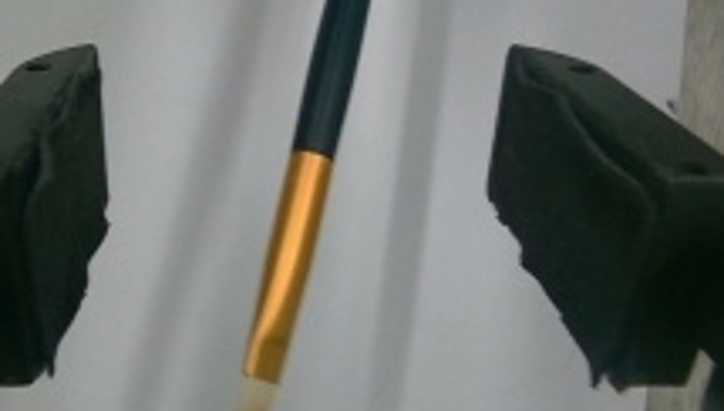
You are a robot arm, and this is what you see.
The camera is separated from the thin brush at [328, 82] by thirteen centimetres.
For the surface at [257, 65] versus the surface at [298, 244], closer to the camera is the surface at [298, 244].
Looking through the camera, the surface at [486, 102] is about nineteen centimetres away.
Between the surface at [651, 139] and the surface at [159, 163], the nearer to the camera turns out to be the surface at [651, 139].
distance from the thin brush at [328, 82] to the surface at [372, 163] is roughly six centimetres
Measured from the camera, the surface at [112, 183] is eighteen centimetres away.
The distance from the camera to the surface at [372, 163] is nineteen centimetres.
